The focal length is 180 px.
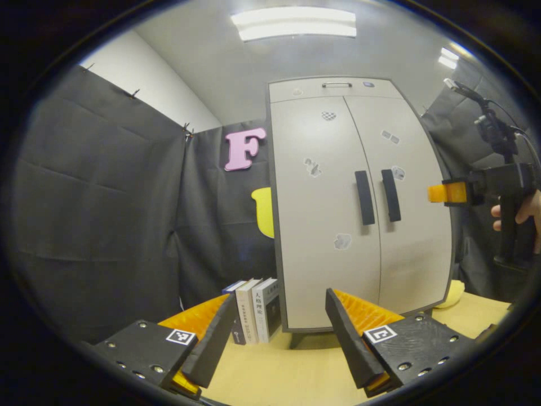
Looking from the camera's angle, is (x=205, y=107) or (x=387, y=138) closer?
(x=387, y=138)

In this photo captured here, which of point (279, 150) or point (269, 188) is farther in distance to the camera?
point (269, 188)

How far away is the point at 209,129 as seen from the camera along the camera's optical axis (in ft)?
4.43

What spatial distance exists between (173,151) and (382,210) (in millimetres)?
1400

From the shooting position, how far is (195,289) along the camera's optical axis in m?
1.02

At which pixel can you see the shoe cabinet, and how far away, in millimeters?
(313,265), 438 millimeters

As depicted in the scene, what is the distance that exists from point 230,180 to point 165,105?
1.50 metres

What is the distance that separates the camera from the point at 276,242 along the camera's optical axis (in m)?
0.48

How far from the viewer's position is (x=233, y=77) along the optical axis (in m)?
1.93

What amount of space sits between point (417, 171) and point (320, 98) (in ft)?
1.43

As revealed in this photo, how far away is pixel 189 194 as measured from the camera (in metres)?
1.19

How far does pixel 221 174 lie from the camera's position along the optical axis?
1.20 m

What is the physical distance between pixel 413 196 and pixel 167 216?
1.26 meters

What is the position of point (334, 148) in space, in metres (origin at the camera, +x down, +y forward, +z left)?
(-0.183, 0.481, -0.185)

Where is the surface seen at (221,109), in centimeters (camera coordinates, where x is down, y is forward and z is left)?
(-185.0, 268.7, 87.0)

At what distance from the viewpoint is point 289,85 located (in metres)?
0.58

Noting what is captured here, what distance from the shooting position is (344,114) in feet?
1.62

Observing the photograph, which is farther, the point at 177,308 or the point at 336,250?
the point at 177,308
